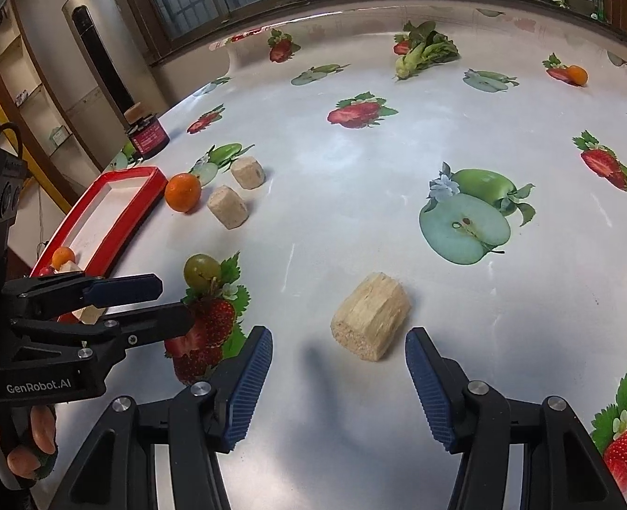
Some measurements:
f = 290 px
Check: the green fruit at (201, 267) nearer than 82 millimetres to camera? True or false?
False

Please report the distance between the lens and the leafy vegetable at (423, 53). Measure in mm. Roughly is fine.
316

what is distance of the spot at pixel (374, 292) to the camera
Measure in mm. Roughly is fine.
129

Which one is less deep in the scene, the spot at pixel (220, 440) or the spot at pixel (569, 141)?
spot at pixel (220, 440)

Camera-wise, the spot at pixel (396, 161) or the spot at pixel (299, 77), which is closer?
spot at pixel (396, 161)

Quick one: depth of the spot at pixel (307, 212)? Measure in mm. Roughly is fine.
207

What's the depth to the spot at pixel (458, 173)? Measure in mm. Roughly is fine.
190

Say how far the spot at pixel (458, 173) is from the green fruit at (201, 267). Measure in mm. Roughly is fine.
194

